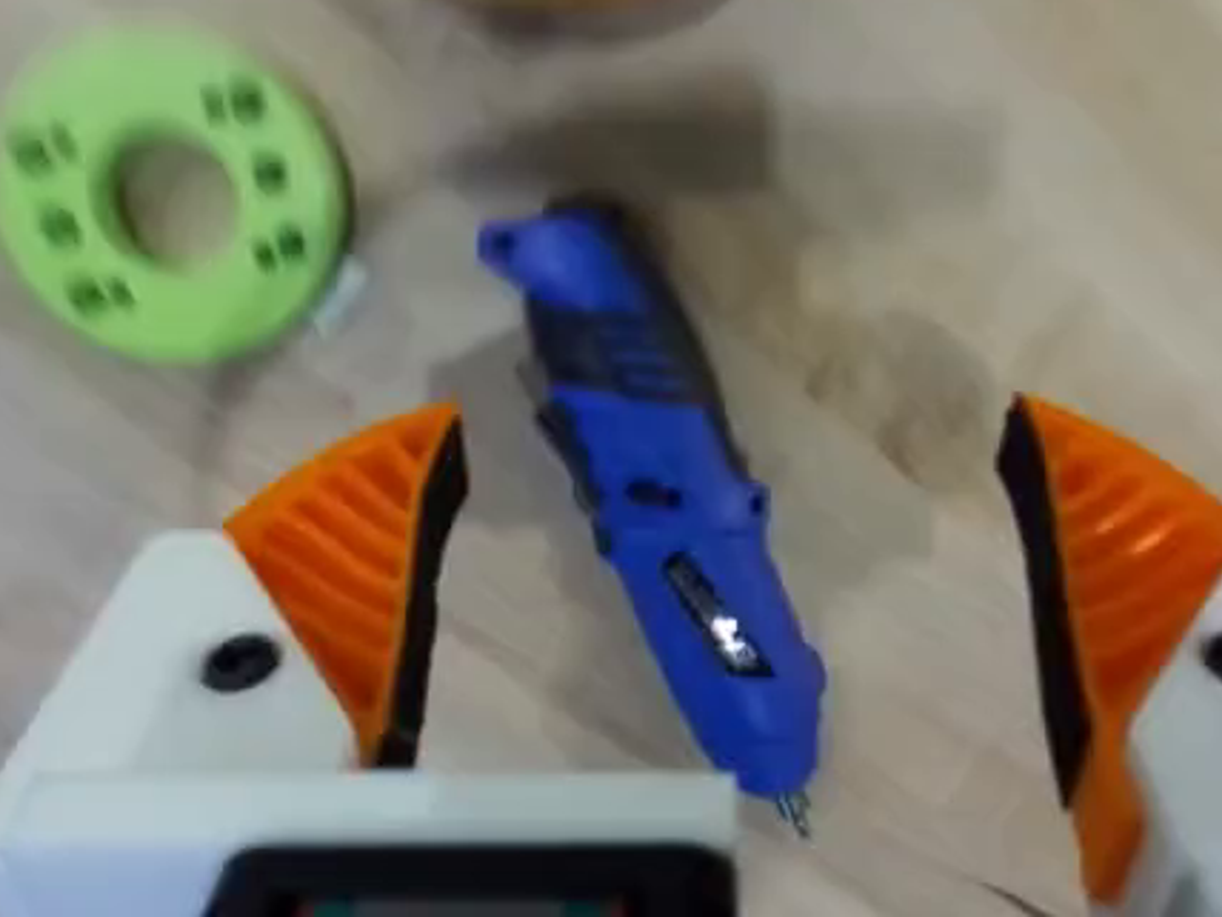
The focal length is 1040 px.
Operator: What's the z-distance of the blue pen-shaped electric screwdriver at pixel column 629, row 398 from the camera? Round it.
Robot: About 0.31 meters
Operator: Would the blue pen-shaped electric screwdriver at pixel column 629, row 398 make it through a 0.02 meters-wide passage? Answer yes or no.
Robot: No
